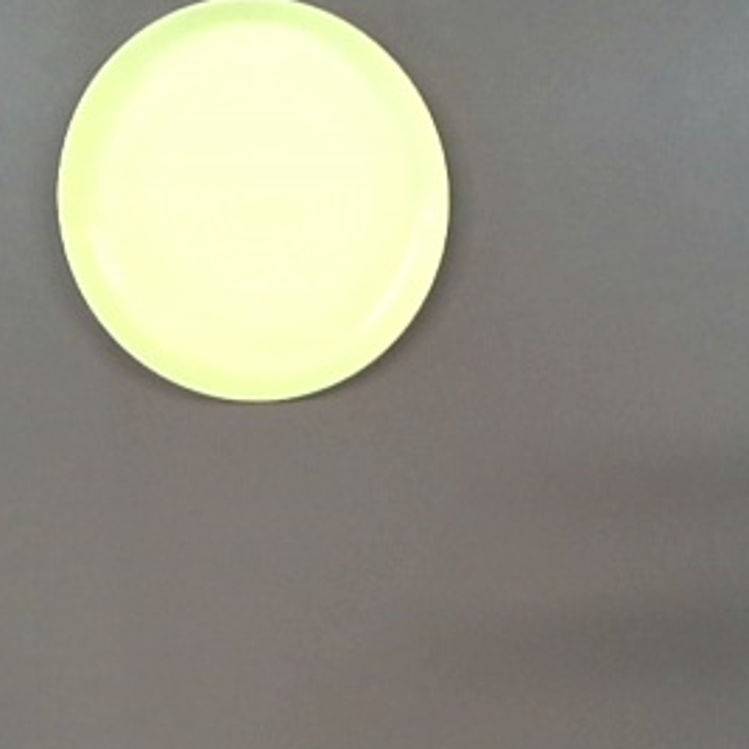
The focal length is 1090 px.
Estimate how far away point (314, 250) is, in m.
0.531
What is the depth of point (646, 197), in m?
0.531
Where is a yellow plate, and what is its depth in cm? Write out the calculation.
Location: (255, 199)
Opposite edges: (60, 199), (448, 199)
Apparent size = 448 - 60 = 388 px
Physical size ≈ 18.4 cm
Depth = focal length × physical size / apparent size = 1090 × 18.4 / 388 = 51.7 cm
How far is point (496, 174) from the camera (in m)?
0.526
